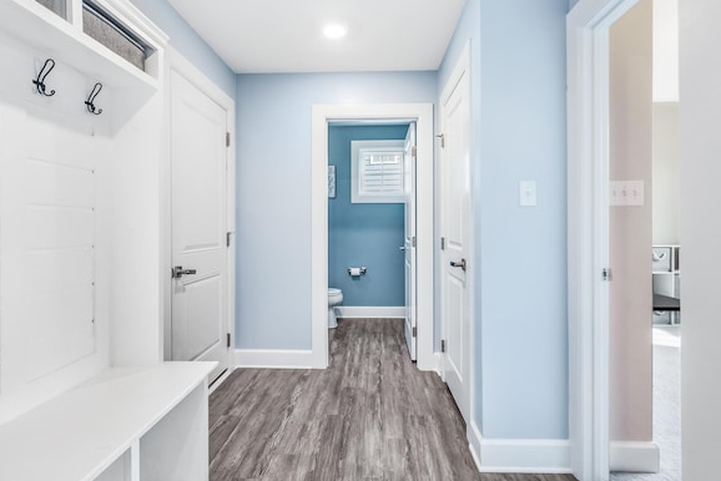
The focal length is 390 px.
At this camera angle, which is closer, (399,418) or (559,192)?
(559,192)

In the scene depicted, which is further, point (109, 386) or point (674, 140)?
point (674, 140)

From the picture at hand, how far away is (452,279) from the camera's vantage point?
2549 mm

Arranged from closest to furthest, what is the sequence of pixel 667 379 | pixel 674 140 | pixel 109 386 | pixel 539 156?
pixel 109 386
pixel 539 156
pixel 667 379
pixel 674 140

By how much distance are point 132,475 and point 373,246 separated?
3827mm

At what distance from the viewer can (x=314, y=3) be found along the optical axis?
211cm

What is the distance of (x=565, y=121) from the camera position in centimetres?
176

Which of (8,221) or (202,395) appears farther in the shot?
(202,395)

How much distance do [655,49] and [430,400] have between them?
3162 millimetres

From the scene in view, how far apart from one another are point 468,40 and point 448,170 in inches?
33.7

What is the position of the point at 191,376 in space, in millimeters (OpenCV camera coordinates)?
(-651, 526, 1508)

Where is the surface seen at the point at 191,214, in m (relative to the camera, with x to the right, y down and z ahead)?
(-1.04, -0.16, 2.39)

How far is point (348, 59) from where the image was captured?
2797 mm

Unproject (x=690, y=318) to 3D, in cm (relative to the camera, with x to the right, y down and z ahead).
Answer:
(89, 21, 104)

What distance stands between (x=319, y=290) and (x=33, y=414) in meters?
1.99

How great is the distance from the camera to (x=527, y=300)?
179cm

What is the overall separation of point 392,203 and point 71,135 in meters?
3.67

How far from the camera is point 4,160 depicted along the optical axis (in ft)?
3.74

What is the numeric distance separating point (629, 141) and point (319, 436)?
2.09 metres

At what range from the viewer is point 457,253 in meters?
2.38

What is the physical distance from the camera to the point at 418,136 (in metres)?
3.07

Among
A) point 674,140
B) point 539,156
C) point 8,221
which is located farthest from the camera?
point 674,140

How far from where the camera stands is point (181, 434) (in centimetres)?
155
